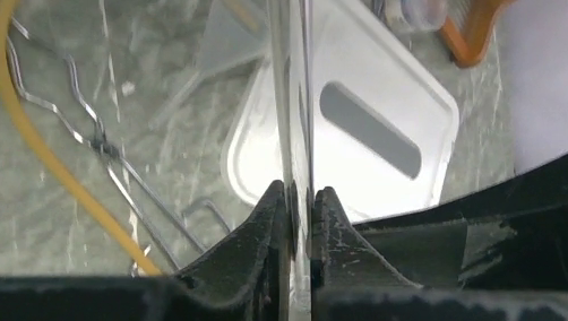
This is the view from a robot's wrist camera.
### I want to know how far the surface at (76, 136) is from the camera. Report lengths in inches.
11.8 inches, roughly.

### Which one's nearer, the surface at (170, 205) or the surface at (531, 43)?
That's the surface at (170, 205).

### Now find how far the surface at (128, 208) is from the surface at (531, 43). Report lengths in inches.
Close to 26.1 inches.

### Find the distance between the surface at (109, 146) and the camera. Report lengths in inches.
Somewhere near 12.4 inches.

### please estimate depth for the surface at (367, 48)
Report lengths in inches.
Approximately 18.0 inches.

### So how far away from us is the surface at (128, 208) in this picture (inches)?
Estimated at 12.8 inches.

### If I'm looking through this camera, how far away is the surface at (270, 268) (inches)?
Maybe 3.4 inches.

